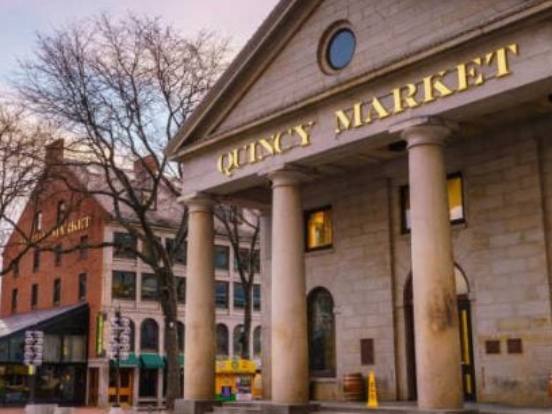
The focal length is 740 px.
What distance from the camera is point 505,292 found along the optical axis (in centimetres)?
1900

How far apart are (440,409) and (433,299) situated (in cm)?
227

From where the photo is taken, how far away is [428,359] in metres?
16.2

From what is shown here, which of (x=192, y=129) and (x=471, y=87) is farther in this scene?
(x=192, y=129)

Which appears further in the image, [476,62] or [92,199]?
[92,199]

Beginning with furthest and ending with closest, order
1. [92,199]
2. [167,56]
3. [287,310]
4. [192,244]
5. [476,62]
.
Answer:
[92,199] > [167,56] > [192,244] > [287,310] > [476,62]

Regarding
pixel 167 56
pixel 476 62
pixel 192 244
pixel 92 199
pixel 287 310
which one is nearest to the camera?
pixel 476 62

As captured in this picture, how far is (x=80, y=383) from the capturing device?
47.5 m

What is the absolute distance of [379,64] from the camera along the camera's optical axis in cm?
1828

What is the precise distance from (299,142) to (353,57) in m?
2.68

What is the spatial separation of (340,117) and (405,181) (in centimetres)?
409

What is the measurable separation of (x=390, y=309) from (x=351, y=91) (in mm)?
6739

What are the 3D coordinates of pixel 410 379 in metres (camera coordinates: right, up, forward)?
(3.77, -4.87, 21.36)

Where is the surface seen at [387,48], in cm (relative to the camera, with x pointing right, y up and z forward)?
(279, 403, 1897)

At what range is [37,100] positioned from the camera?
89.8ft

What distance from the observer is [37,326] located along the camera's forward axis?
45.4 meters

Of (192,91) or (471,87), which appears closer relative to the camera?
(471,87)

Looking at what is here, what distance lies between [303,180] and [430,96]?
5.45 metres

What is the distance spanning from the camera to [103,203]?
4946 cm

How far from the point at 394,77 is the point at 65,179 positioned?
16.4 m

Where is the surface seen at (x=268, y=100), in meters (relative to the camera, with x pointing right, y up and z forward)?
(-0.25, 3.20, 22.36)

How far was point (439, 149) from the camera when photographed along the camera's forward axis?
1713cm

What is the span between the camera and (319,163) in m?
20.8
